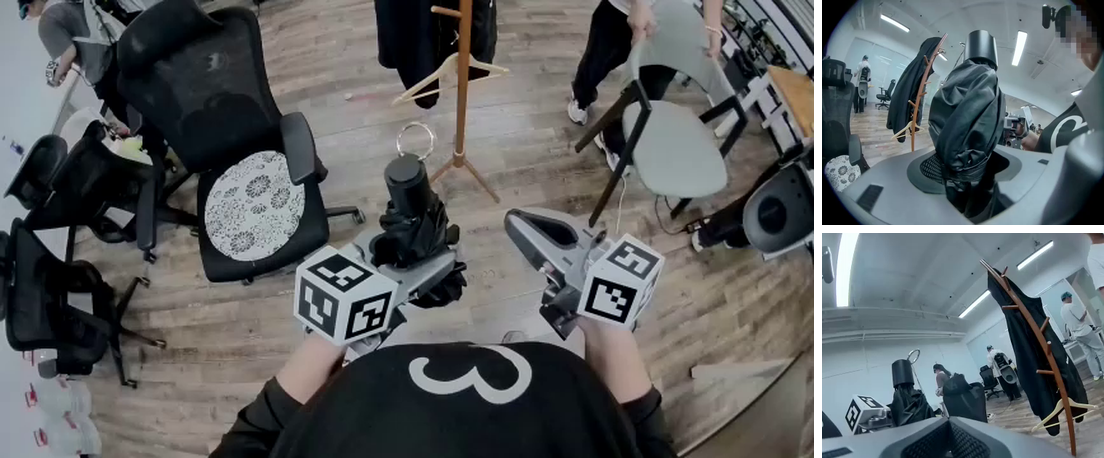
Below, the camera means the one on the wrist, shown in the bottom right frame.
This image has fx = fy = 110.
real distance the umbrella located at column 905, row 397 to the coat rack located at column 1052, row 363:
0.6 m.
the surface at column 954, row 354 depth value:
4.3 m.
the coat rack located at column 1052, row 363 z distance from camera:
0.5 m.
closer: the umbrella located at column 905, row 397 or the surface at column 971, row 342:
The umbrella located at column 905, row 397.
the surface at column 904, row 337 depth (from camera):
3.0 m.
